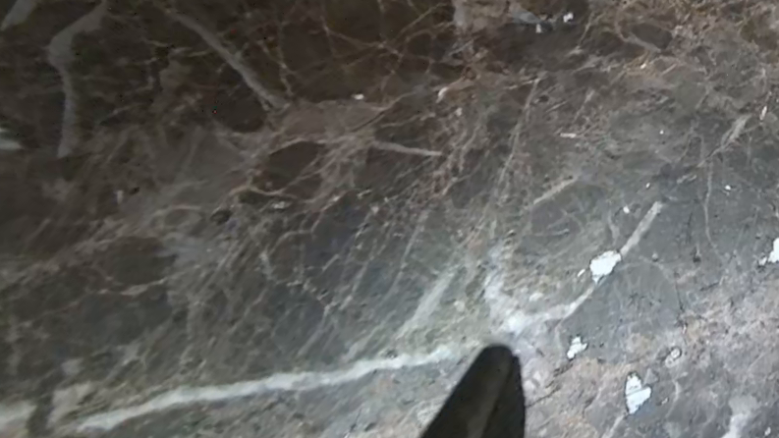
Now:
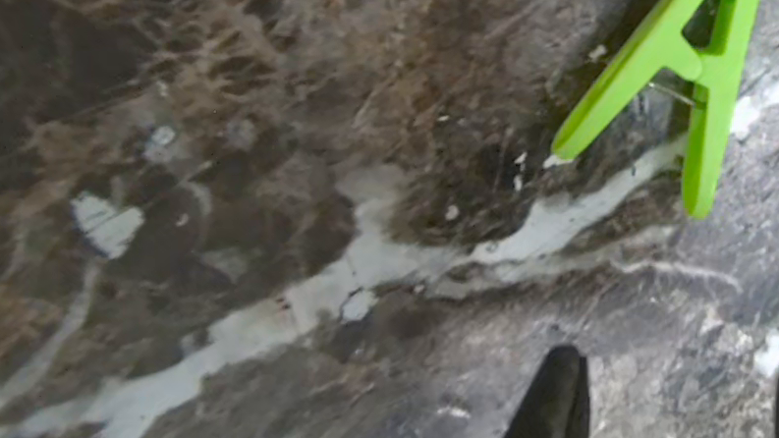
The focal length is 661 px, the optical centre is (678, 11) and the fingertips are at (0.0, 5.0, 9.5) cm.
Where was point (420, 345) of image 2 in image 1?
out of view
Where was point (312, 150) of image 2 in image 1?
[726, 379]
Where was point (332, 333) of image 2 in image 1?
out of view
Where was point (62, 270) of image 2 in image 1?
[608, 414]
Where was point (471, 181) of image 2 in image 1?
out of view
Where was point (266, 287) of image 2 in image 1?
out of view
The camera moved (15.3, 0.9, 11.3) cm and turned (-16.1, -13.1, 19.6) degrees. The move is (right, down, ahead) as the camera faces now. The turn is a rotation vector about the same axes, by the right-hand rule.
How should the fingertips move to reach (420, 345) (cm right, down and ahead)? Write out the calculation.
Match in image 1: out of view, so can't triangulate
Estimated depth ≈ 11.9 cm
Right of the camera ≈ -4.6 cm
Down from the camera ≈ 5.6 cm
Offset = (right, down, depth) − fingertips = (-4.6, 5.6, 11.9) − (0.0, 5.0, 9.5) = (-4.6, 0.6, 2.4) cm
If I closed now, would that point be between the fingertips? no
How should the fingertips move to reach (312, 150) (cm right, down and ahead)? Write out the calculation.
Match in image 1: (726, 379)
Lens distortion: small
With the camera's turn undone = (726, 379) rotated by (16.1, 13.1, -19.6) degrees = (956, 121)
Parallax in x = 956 − 312 = 644 px
Pixels from centre = 956 − 678 = 278 px
Depth = (focal length × move right − pixels from centre × move ahead) / parallax = (661 × 15.3 − 278 × 11.3) / 644 = (10113.3 − 3141.4) / 644 = 6971.9 / 644 = 10.8 cm
Right of the camera ≈ -6.0 cm
Down from the camera ≈ 2.1 cm
Offset = (right, down, depth) − fingertips = (-6.0, 2.1, 10.8) − (0.0, 5.0, 9.5) = (-6.0, -2.9, 1.3) cm
If I closed now, would that point be between the fingertips? no
